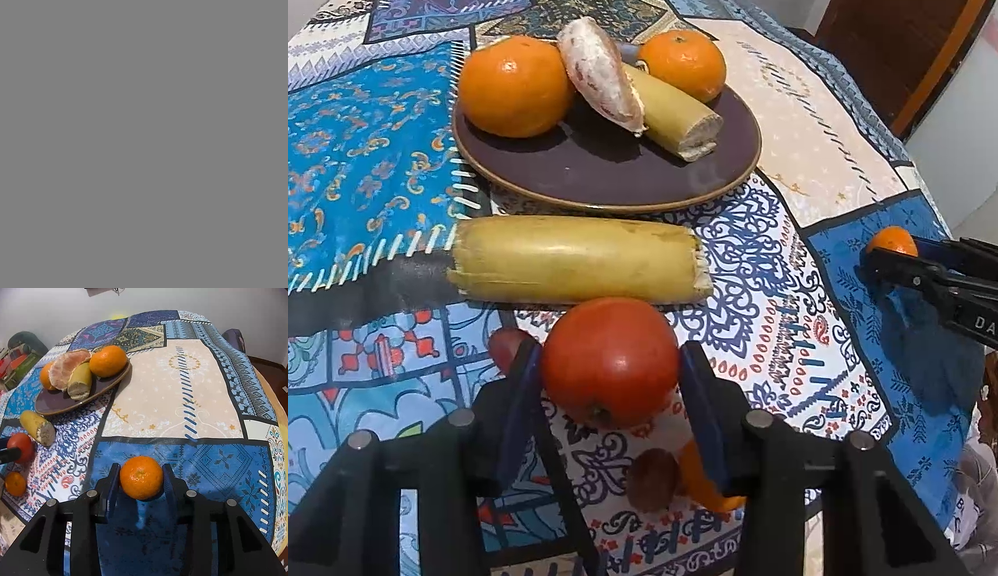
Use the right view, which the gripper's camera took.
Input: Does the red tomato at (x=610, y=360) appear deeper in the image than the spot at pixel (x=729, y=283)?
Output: no
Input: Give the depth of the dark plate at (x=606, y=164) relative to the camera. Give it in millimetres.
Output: 188 mm
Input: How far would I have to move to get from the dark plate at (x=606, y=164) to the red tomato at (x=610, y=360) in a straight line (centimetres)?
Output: 12.1 cm
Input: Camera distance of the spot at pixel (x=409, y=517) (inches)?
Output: 3.9 in
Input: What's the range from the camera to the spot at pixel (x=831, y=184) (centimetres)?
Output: 22.9 cm
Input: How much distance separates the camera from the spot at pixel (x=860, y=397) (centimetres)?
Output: 16.0 cm
